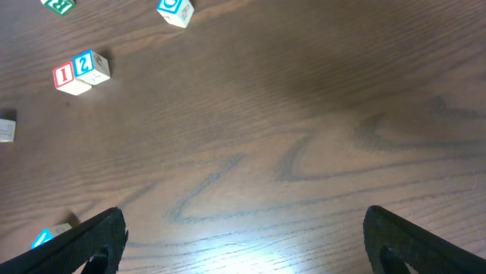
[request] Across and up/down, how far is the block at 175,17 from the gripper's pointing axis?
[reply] left 0.084 m, then up 0.078 m
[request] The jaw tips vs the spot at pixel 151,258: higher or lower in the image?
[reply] higher
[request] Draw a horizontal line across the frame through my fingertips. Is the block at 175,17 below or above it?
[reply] above
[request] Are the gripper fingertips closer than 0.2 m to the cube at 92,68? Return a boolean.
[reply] false
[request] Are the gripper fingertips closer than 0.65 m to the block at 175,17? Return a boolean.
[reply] true
